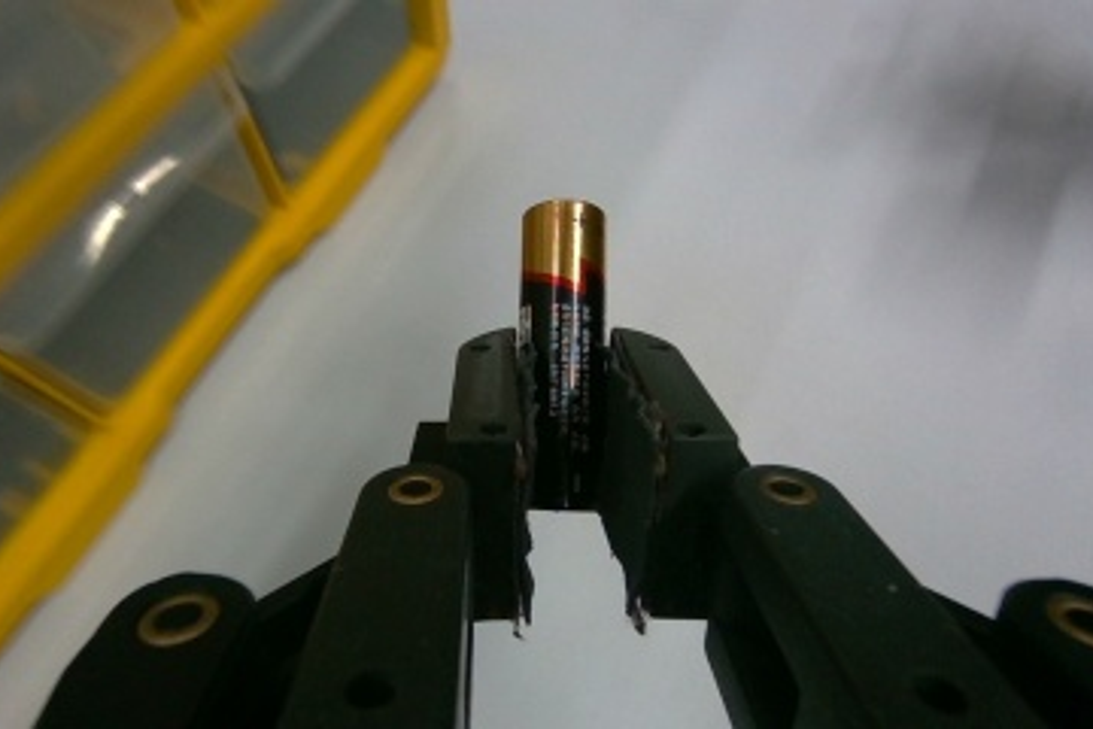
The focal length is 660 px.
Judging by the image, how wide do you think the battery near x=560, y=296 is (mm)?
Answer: 10 millimeters
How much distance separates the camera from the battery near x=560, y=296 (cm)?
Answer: 9.1 centimeters
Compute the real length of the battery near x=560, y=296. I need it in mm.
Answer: 43 millimeters
